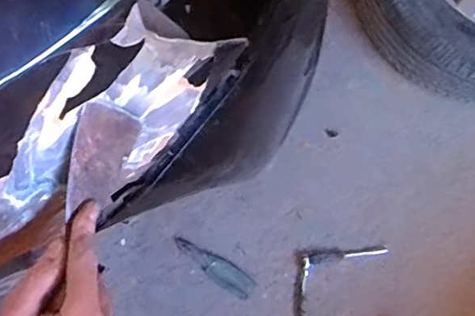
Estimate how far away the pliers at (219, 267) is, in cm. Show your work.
Opposite edges: (174, 237), (252, 292)
Actual size parallel to the image plane ≈ 22.5 cm
Apparent size = √((252 - 174)² + (292 - 237)²) = 95 px
Focal length ≈ 530 px
Depth = focal length · actual size / apparent size = 530 · 22.5 / 95 = 125.5 cm
